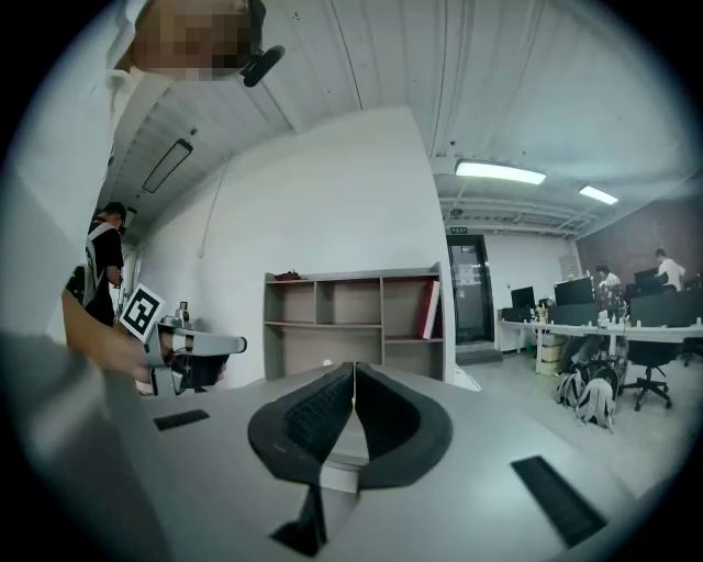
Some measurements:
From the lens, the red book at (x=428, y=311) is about 63.1 cm away.
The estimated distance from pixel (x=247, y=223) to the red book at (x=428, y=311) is 135.8 cm.
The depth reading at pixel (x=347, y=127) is 108.2 cm.
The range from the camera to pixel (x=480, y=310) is 318.1 cm.
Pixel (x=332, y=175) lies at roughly 101.8 cm from the camera.
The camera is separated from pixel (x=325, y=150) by 107.8 cm.
